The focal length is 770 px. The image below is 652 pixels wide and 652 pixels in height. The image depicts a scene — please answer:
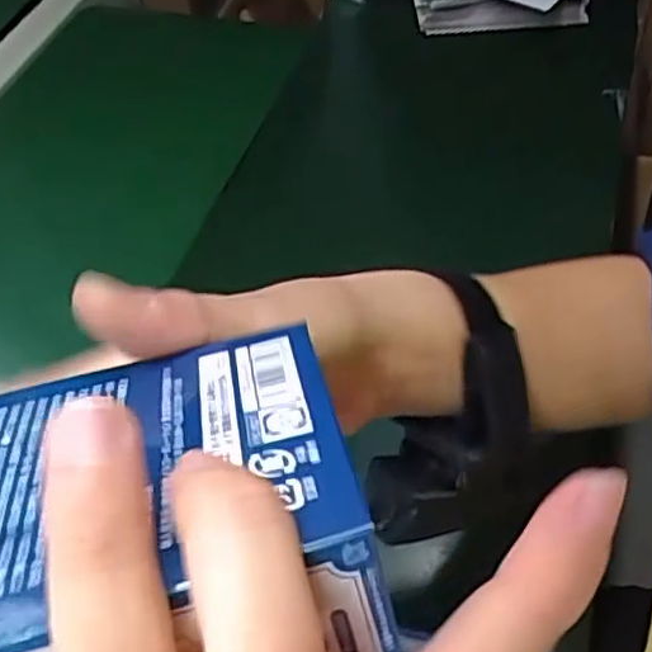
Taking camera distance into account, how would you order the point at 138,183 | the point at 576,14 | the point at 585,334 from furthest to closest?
the point at 138,183, the point at 576,14, the point at 585,334

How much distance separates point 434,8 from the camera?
0.724 m

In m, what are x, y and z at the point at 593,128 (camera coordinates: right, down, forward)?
(0.290, -0.213, 0.840)

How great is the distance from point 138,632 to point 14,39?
0.779 meters

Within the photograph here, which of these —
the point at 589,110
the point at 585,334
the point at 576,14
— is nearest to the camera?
the point at 585,334

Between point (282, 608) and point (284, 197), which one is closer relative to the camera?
point (282, 608)

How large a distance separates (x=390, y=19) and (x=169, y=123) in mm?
252

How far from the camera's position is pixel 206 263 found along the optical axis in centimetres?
82.3

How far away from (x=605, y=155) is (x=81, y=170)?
0.573m

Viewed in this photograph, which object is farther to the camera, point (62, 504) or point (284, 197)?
point (284, 197)

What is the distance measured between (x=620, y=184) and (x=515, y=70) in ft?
0.825

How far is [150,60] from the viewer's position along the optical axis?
2.583ft

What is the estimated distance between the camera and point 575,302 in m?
0.337

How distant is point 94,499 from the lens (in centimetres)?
11.5

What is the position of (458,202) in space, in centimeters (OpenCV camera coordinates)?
(14.6, -13.3, 85.0)

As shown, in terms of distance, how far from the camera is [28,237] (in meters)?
0.855

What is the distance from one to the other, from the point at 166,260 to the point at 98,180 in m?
0.130

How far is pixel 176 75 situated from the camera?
0.814 metres

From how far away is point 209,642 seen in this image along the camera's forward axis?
0.360 feet

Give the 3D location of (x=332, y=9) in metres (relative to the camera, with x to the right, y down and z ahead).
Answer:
(0.009, -0.297, 0.771)

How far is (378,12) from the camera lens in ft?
2.536

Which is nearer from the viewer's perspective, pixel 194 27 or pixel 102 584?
pixel 102 584

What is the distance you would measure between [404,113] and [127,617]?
2.387 ft
